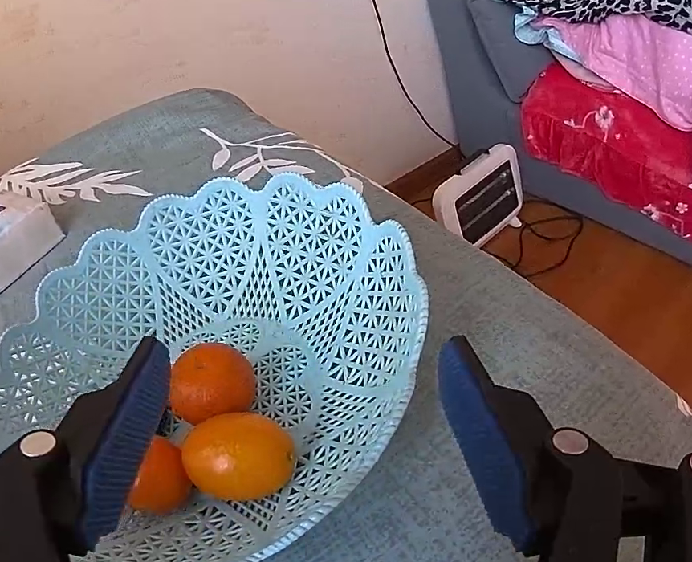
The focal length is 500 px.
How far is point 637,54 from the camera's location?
92.1 cm

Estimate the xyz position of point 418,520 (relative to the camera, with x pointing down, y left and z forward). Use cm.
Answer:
(8.9, -2.8, 16.7)

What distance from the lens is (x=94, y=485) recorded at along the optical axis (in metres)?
0.07

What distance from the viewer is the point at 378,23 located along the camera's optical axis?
4.256 ft

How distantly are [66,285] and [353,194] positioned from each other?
0.558 feet

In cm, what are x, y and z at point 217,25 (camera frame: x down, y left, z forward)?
(-62.5, 30.9, 106.8)

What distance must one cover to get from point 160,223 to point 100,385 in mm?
100

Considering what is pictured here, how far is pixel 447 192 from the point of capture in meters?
1.22

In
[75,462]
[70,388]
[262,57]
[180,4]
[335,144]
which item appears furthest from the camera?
[335,144]

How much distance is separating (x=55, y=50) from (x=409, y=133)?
1082 millimetres

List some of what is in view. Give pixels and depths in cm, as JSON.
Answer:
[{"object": "light blue lattice basket", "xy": [225, 209], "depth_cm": 27.1}, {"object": "small heater", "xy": [478, 193], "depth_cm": 127.9}]

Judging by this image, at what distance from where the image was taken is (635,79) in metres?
0.96

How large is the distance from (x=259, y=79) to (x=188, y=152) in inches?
32.88

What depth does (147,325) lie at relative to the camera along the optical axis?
0.27m

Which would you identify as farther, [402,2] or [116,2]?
[402,2]

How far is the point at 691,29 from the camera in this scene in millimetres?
735

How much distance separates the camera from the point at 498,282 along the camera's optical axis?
0.795 ft

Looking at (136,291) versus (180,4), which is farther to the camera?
(180,4)
